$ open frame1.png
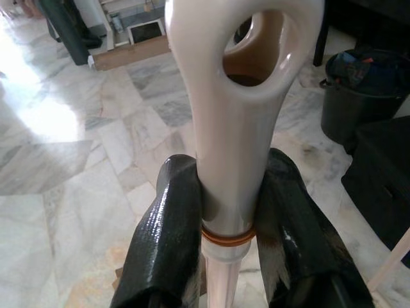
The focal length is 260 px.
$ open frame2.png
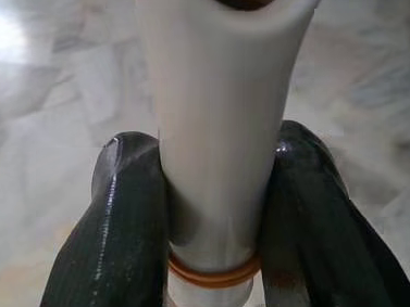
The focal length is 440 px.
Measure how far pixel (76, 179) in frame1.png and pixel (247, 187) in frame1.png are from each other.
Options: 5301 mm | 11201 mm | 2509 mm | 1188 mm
1188 mm
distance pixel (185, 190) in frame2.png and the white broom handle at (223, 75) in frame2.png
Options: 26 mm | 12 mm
26 mm
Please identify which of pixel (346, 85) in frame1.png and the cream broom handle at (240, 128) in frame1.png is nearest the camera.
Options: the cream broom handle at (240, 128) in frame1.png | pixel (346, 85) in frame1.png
the cream broom handle at (240, 128) in frame1.png
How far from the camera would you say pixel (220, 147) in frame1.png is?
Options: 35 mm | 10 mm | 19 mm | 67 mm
67 mm
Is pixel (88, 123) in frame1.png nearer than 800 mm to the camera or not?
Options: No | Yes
No
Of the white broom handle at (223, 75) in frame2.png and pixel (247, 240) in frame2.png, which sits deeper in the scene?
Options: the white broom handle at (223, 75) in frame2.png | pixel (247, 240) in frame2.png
pixel (247, 240) in frame2.png
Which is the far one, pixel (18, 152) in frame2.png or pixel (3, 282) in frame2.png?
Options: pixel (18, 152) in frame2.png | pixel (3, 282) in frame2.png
pixel (18, 152) in frame2.png
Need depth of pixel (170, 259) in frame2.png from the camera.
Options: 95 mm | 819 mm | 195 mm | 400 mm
95 mm
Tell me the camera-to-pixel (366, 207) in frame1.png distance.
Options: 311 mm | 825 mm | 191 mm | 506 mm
825 mm
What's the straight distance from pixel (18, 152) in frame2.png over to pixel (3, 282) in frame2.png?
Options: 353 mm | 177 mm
353 mm
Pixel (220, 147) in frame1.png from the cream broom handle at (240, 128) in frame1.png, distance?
8 mm
